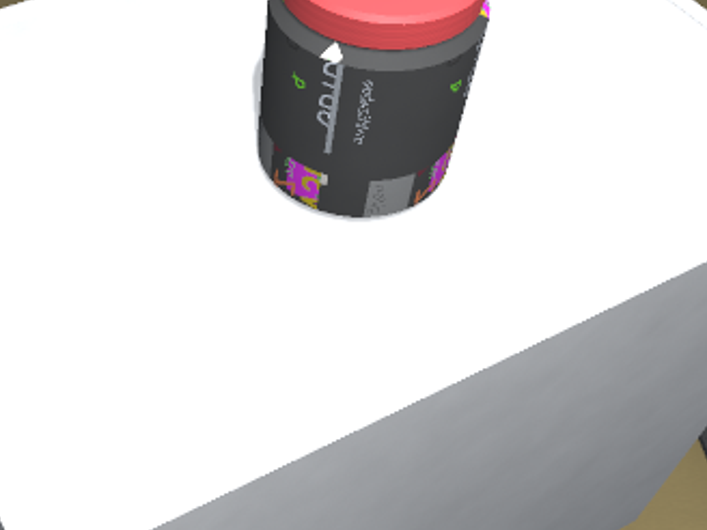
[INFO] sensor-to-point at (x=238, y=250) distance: 44.8 cm
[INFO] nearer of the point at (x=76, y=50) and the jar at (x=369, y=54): The jar at (x=369, y=54)
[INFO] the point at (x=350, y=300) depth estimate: 43.8 cm
